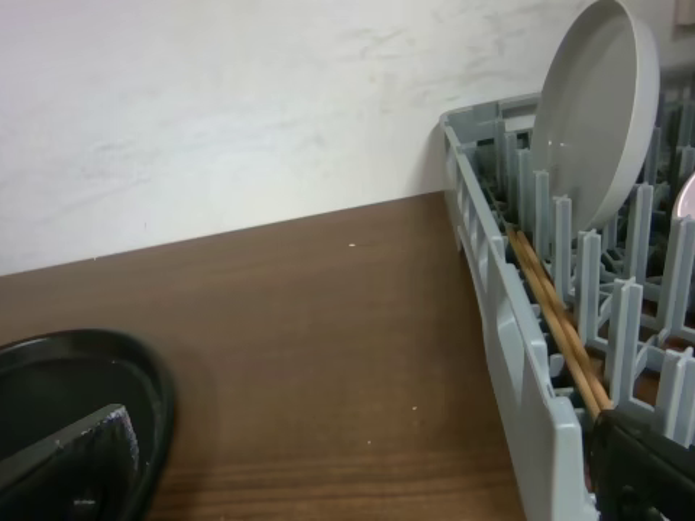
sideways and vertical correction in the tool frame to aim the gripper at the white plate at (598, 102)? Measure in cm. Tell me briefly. Move 19.5 cm right and 3.0 cm up.
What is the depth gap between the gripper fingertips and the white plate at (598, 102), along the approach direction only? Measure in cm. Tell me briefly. I'd say 32.5 cm.
